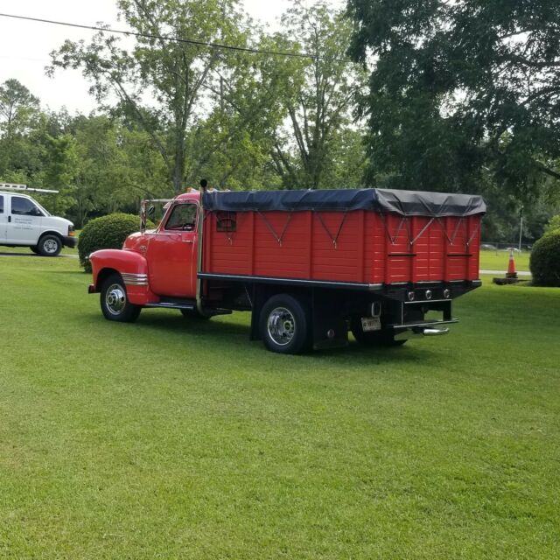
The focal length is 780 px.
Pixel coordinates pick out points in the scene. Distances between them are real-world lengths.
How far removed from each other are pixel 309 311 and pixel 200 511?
19.0ft

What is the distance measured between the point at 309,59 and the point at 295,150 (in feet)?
35.5

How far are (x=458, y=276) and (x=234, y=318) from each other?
501 cm

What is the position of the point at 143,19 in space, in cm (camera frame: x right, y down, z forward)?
(-543, -1039, 3109)

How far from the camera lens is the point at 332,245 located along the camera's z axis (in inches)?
388

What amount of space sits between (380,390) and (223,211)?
13.6 ft

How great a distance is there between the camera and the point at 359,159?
47438 mm

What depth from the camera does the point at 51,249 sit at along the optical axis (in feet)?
92.4

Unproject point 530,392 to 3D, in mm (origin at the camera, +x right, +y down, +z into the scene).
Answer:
(2691, 1207, 8359)

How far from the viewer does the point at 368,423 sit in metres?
6.79

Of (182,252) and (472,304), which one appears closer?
(182,252)

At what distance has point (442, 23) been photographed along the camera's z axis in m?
20.0

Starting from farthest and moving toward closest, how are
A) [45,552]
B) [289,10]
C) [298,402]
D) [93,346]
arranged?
[289,10] > [93,346] > [298,402] > [45,552]

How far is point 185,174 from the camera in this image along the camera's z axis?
3422 centimetres

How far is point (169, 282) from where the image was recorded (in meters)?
12.3

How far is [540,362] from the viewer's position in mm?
10320

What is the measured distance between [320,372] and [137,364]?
217 cm

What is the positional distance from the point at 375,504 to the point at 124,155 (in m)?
44.7

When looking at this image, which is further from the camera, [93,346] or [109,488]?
[93,346]

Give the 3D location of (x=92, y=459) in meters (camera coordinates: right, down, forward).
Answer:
(-1.34, 1.28, 5.56)

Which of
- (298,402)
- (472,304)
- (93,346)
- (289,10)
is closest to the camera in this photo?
(298,402)

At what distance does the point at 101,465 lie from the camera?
5.45 meters

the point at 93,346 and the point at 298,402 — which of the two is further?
the point at 93,346
